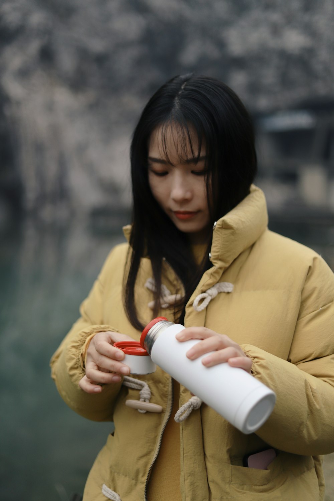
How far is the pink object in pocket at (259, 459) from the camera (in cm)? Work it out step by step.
Edges: (247, 465), (276, 456)
True span ≈ 5.8 cm
Span in the image = √((276 - 247)² + (465 - 456)²) = 30 px
Focal length ≈ 430 px
Distance = focal length · true span / span in the image = 430 · 5.8 / 30 = 83.1 cm
